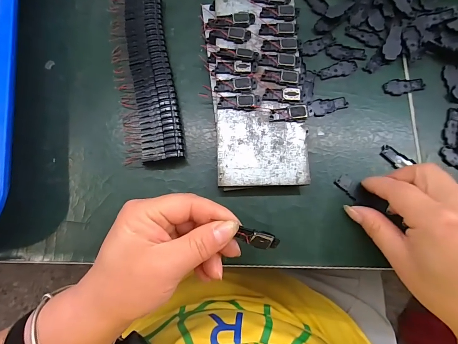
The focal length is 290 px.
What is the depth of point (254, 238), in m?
0.209
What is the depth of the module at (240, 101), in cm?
26.6
